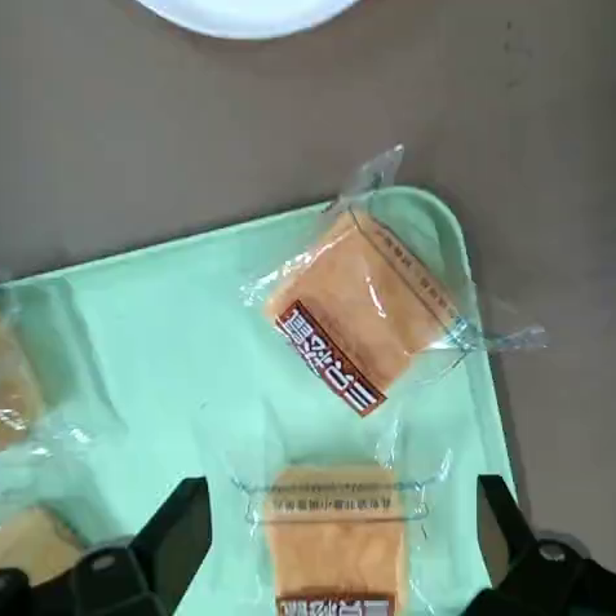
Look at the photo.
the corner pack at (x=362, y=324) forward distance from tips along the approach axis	3.2 in
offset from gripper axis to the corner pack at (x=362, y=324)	right by 0.1 in; up by 1.5 in
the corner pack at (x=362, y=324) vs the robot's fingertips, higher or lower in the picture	higher
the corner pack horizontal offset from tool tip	right by 0.1 in
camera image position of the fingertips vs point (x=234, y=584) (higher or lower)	higher
